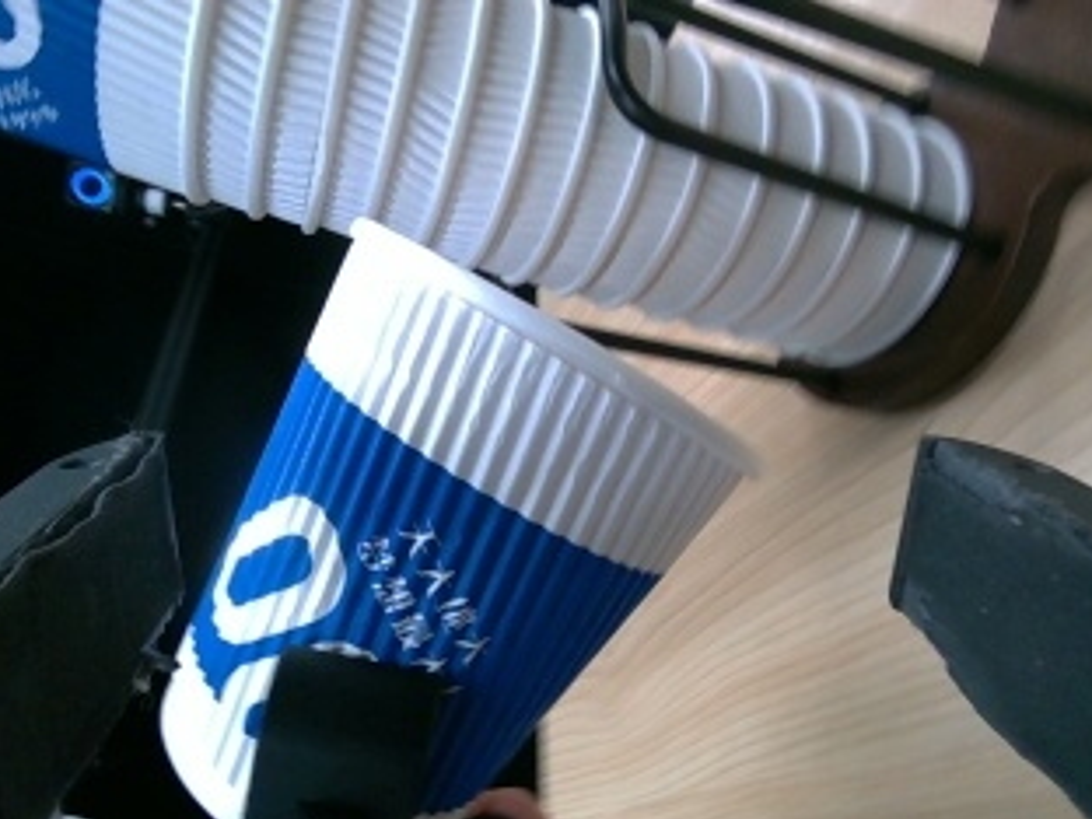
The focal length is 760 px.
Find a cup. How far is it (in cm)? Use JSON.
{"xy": [432, 561], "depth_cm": 9.0}
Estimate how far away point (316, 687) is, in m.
0.089
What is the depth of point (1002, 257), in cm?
20.2
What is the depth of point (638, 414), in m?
0.086
